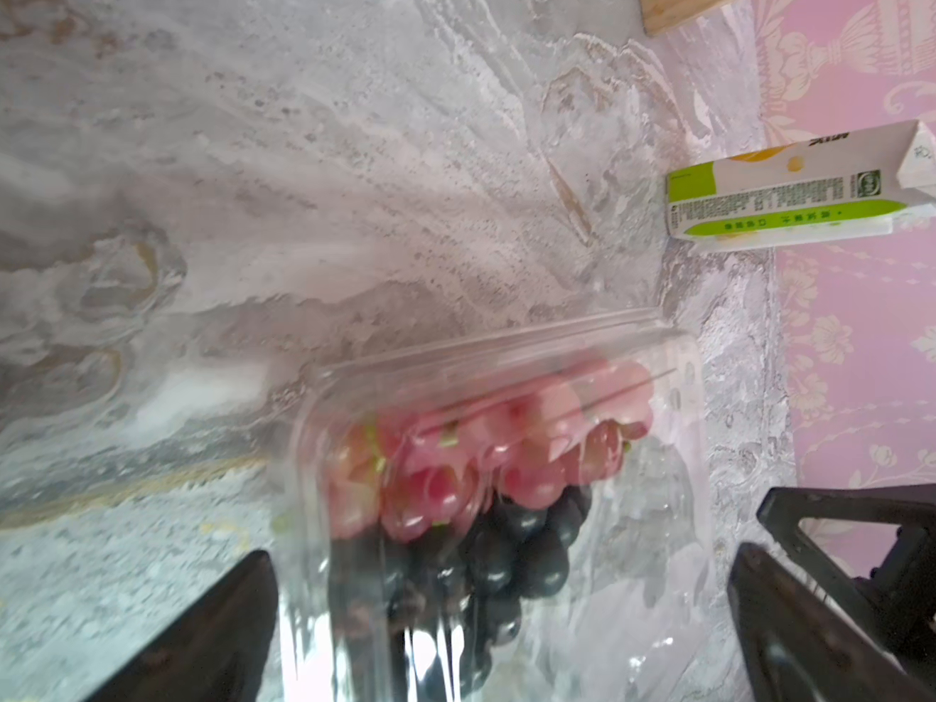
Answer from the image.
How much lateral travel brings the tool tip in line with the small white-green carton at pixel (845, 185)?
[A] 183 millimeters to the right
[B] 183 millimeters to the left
[A]
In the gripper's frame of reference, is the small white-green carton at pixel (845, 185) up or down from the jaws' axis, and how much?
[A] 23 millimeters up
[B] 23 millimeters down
[A]
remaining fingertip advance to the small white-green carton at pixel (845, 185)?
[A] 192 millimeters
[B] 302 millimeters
[A]
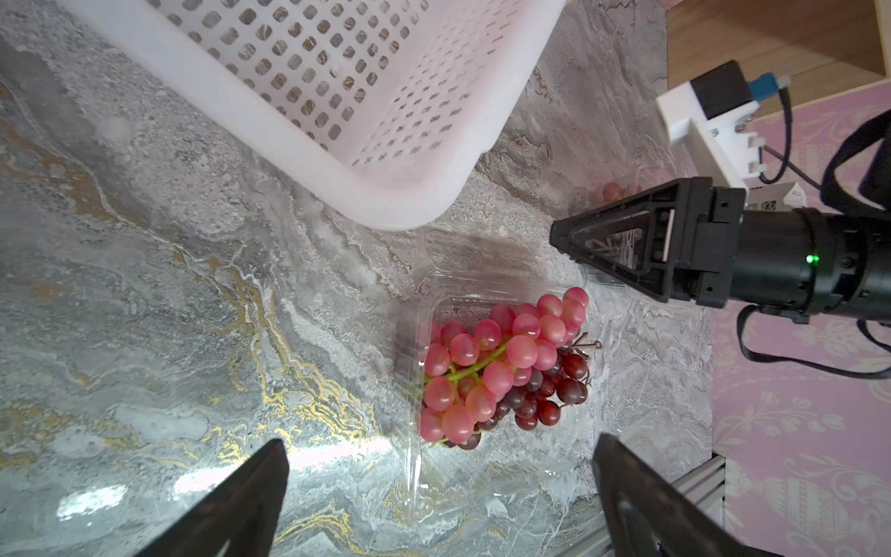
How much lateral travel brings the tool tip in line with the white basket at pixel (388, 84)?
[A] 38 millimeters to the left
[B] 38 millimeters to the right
[A]
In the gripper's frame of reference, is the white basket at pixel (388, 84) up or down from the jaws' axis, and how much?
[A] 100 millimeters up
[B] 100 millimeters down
[A]
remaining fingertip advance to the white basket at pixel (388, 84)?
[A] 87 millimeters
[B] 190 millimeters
[B]
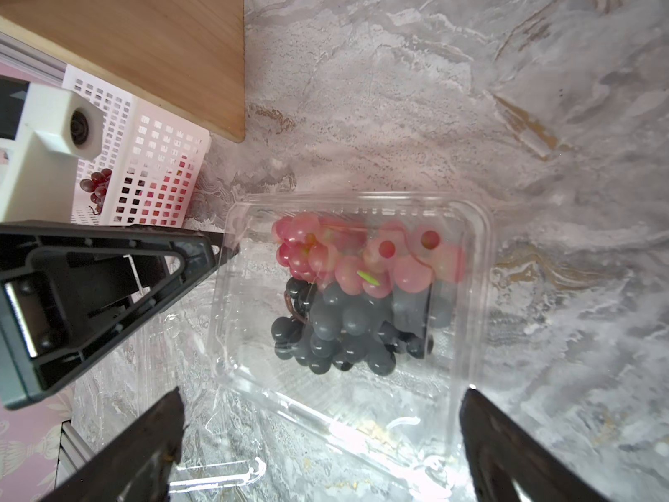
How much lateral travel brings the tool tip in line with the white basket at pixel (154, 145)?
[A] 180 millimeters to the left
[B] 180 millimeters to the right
[A]
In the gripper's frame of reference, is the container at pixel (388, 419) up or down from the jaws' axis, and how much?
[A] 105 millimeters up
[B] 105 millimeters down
[B]
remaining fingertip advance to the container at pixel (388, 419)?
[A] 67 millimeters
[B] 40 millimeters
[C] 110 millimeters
[A]
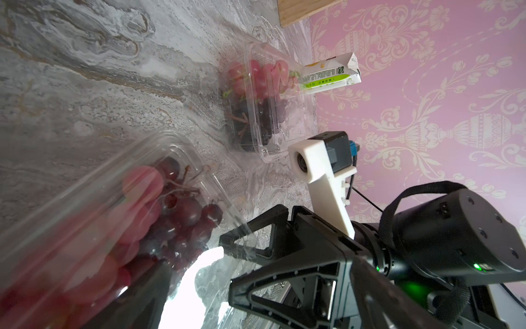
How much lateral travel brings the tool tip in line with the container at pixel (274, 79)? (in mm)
18 millimeters to the right.
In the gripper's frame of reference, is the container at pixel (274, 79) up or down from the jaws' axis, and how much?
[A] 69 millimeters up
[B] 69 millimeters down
[A]
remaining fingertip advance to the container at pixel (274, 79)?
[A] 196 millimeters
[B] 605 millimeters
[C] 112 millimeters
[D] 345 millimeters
[A]
